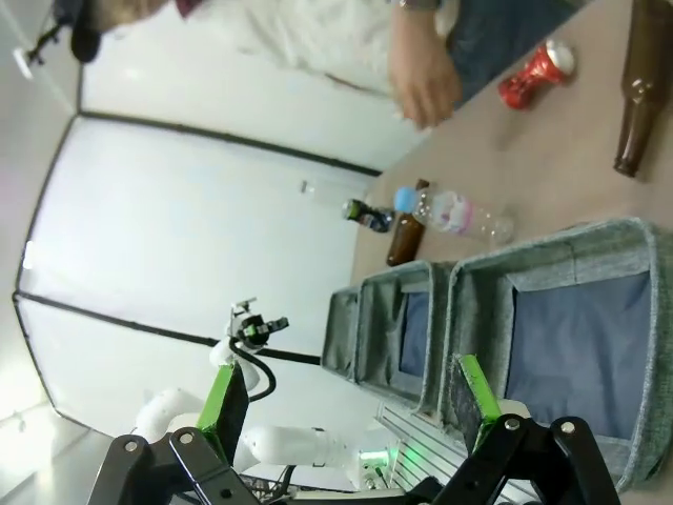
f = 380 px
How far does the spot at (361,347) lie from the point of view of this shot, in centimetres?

The spot at (361,347) sits about 74.3 cm away.

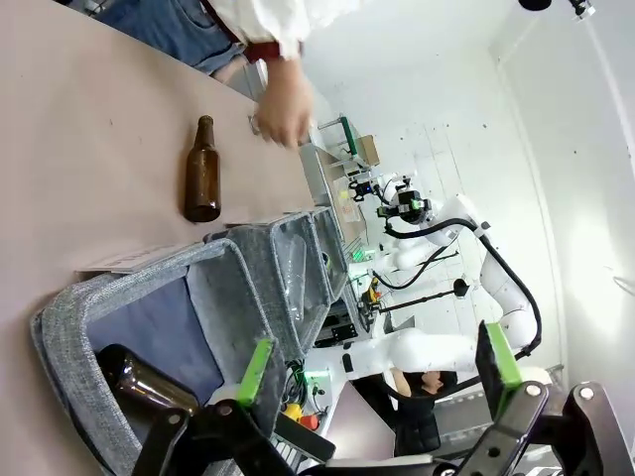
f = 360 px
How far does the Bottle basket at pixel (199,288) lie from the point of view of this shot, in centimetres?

The Bottle basket at pixel (199,288) sits about 47.7 cm away.

